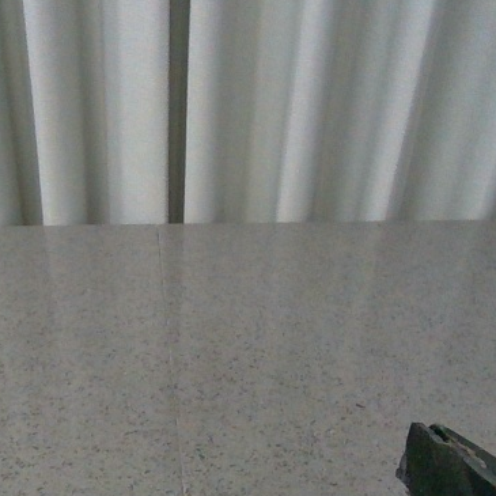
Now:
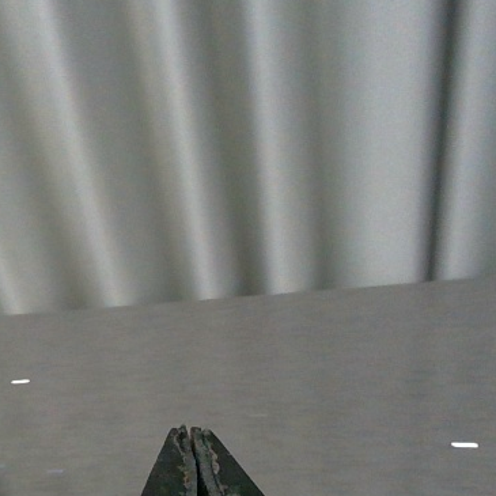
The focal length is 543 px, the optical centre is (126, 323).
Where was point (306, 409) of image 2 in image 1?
[35, 297]
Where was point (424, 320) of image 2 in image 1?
[154, 246]
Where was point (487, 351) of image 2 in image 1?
[191, 264]
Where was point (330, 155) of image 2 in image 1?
[92, 104]
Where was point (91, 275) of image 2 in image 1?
out of view
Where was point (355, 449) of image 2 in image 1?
[65, 320]
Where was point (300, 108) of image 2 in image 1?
[64, 54]
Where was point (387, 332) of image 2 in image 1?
[122, 252]
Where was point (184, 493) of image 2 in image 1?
on the gripper
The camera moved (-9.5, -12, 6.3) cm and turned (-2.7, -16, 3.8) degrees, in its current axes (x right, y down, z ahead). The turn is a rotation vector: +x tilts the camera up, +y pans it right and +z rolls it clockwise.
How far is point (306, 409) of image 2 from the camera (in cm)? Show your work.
In image 1: (35, 297)
Lens distortion: small
Without the rotation = (35, 297) rotated by (2.7, 16, -3.8) degrees = (185, 272)
Shift in y = 272 - 409 = -137 px
Pixels from centre = 272 - 323 = -51 px
Depth = (focal length × move down - pixels from centre × move ahead) / shift = (543 × (-12) - (-51) × 6.3) / (-137) = (-6516 - (-321.3)) / (-137) = -6194.7 / (-137) = 45.2 cm
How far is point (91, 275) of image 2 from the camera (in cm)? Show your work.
In image 1: out of view, so can't triangulate
Depth ≈ 69.9 cm
